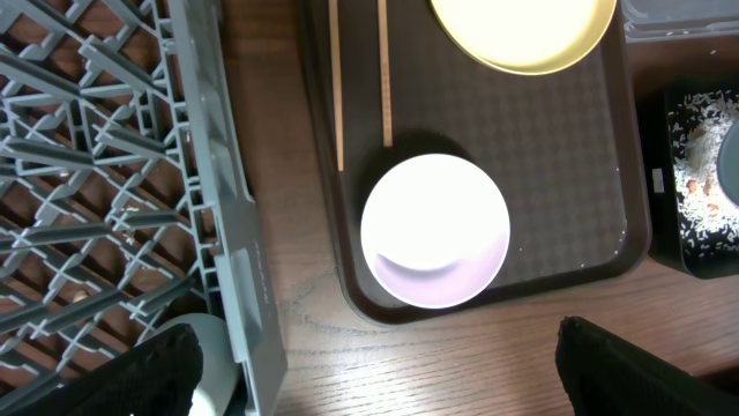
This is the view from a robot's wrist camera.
finger-to-yellow plate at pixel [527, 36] gap: 14 inches
